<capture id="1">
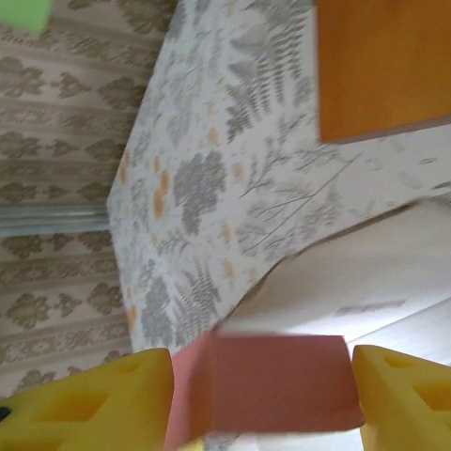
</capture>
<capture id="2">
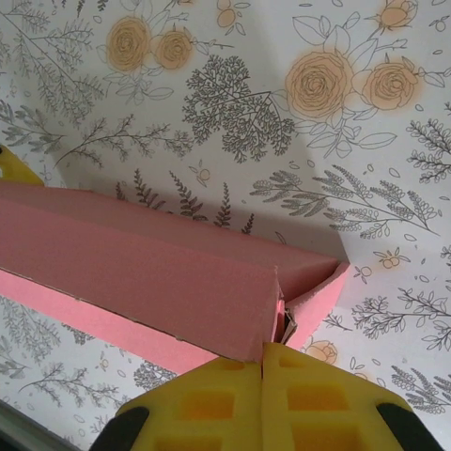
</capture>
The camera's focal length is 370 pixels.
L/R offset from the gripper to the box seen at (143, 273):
left by 0.033m
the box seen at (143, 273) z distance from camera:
0.103m
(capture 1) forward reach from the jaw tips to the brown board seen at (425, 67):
0.106m
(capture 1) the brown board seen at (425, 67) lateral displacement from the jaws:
right by 0.074m
